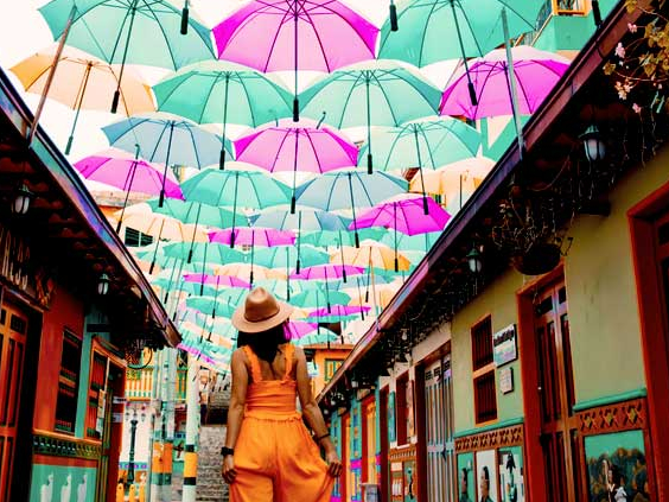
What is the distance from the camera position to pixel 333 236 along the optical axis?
14.2m

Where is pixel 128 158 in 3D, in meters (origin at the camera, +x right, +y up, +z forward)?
(-2.79, 1.25, 10.05)

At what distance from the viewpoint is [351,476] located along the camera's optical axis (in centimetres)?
2281

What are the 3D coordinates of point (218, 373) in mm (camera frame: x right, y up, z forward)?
(-6101, -6442, 39329)

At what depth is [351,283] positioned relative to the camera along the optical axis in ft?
54.2

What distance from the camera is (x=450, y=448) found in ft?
36.9

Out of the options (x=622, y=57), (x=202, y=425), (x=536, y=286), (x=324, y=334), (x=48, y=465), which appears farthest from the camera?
(x=202, y=425)

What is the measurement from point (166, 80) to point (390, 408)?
32.3 feet

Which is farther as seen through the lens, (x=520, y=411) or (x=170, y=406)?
(x=170, y=406)

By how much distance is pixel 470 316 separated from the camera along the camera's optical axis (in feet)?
33.8

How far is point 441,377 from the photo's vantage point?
40.1 feet

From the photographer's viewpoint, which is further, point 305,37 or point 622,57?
point 305,37

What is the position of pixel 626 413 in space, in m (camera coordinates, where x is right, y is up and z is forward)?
(2.07, -1.15, 5.44)

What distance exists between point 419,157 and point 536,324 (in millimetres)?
2863

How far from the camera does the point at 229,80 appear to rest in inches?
350

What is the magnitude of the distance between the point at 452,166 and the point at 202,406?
100.0ft

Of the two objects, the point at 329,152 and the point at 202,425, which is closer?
the point at 329,152

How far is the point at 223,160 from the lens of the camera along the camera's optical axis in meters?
8.76

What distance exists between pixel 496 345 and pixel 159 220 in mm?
5986

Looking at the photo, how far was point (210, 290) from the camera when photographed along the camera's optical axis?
749 inches

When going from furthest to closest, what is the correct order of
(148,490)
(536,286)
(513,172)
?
(148,490) > (536,286) > (513,172)

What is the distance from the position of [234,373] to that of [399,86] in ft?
17.3

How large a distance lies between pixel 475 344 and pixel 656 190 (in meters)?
5.21
